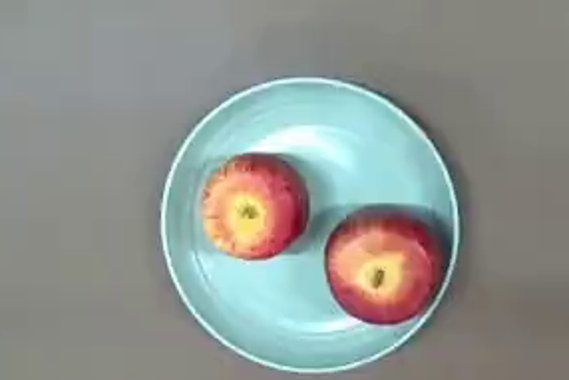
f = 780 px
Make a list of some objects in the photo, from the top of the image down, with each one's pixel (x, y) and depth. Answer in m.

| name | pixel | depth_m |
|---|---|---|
| light blue plate | [351, 144] | 0.522 |
| red apple | [253, 205] | 0.474 |
| red apple | [382, 265] | 0.473 |

